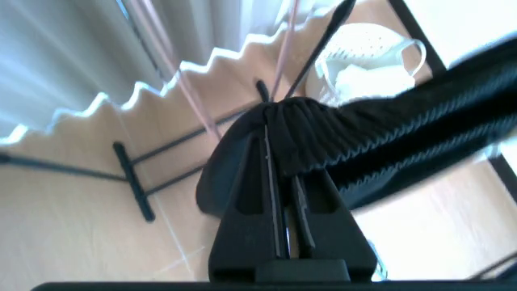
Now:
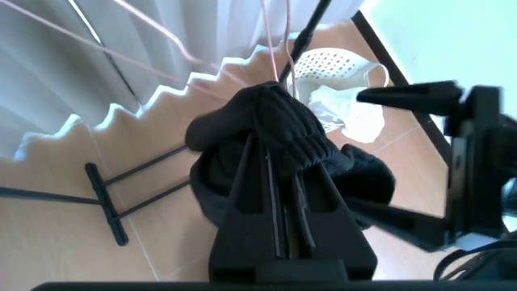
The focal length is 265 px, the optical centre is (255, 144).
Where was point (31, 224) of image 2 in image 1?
[65, 199]
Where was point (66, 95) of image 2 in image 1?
[94, 74]
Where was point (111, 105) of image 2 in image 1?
[137, 83]
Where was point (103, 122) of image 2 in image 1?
[129, 100]
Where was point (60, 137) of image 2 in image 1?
[88, 116]
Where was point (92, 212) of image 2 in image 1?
[121, 189]
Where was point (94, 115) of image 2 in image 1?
[120, 93]
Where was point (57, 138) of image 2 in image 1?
[86, 117]
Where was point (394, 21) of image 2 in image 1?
out of view
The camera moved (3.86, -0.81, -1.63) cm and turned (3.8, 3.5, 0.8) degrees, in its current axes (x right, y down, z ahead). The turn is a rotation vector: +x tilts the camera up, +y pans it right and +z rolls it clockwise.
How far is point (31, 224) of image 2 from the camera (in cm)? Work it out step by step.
Same point in image 1: (65, 199)
Lens distortion: small
Corrected for the turn = (65, 199) rotated by (-3.8, -3.5, -0.8) degrees = (37, 224)
Shift in x = 37 - 31 = 6 px, too small to triangulate
Depth ≈ 112.6 cm
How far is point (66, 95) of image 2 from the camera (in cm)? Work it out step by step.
Same point in image 1: (94, 74)
Lens distortion: small
Corrected for the turn = (94, 74) rotated by (-3.8, -3.5, -0.8) degrees = (73, 93)
Shift in x = 73 - 66 = 7 px, too small to triangulate
Depth ≈ 94.5 cm
